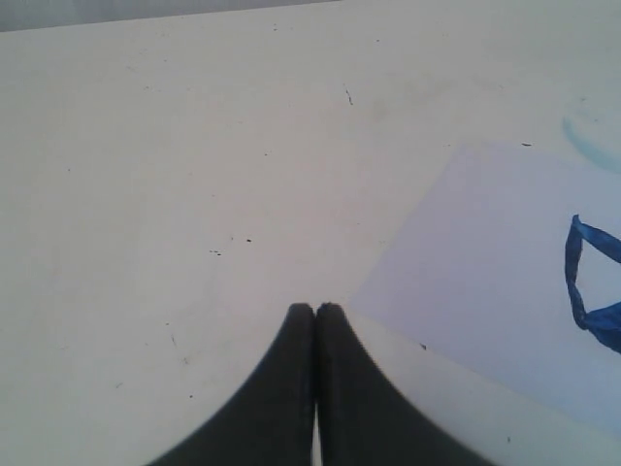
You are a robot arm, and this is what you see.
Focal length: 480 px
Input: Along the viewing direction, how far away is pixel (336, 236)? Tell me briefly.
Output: The camera is 0.327 m from pixel (336, 236).
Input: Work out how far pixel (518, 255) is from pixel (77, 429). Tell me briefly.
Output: Best guess: 0.270 m.
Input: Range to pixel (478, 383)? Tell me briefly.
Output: It's 0.245 m away.
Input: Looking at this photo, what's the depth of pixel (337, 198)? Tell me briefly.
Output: Its depth is about 0.356 m.
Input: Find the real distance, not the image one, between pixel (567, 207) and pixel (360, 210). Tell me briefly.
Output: Estimated: 0.145 m.
